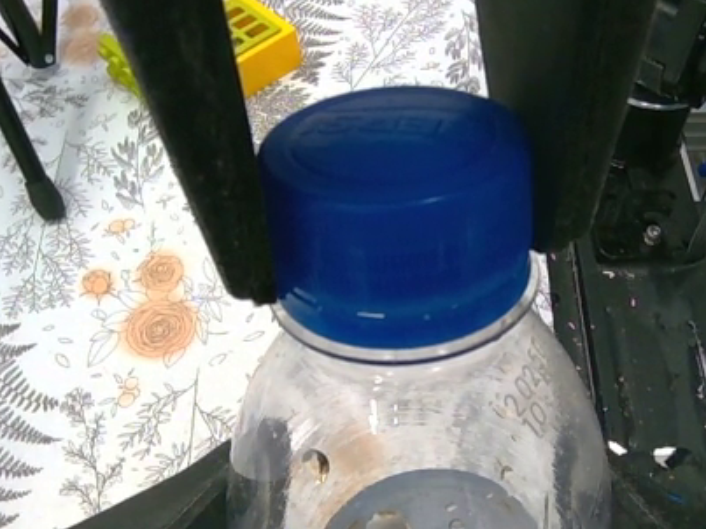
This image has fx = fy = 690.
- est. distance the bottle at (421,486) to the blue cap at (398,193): 1.4 in.
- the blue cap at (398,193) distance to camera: 2.5 in.
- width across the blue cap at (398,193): 1.1 in.
